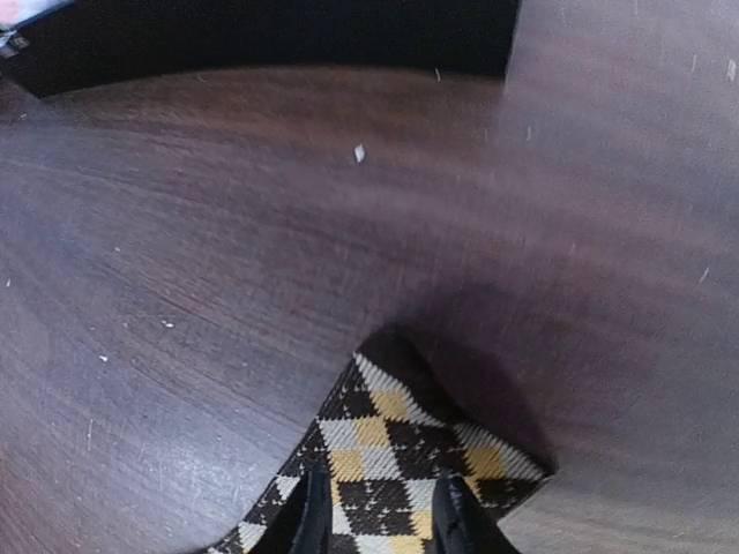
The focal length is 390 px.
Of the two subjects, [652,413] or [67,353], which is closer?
[652,413]

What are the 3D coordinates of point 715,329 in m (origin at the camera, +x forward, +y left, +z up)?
(0.123, -0.146, -0.024)

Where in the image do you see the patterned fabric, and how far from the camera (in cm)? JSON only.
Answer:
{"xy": [400, 433], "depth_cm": 13.0}

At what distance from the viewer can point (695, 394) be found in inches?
4.73

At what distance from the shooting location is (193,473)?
145mm

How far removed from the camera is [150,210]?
17.2 centimetres

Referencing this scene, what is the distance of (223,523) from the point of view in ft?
0.46

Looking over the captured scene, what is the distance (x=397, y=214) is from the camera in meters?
0.15

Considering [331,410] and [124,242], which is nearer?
[331,410]

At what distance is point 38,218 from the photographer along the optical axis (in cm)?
18.9

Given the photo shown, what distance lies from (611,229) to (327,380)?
128 millimetres

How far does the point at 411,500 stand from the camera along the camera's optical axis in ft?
0.41

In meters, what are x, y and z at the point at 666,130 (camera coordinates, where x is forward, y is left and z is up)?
(0.142, -0.138, 0.068)

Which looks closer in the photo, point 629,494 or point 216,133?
point 629,494

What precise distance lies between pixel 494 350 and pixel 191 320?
4.97 inches

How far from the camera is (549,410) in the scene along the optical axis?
0.13 meters

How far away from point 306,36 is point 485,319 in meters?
0.14

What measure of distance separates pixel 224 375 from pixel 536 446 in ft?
0.42
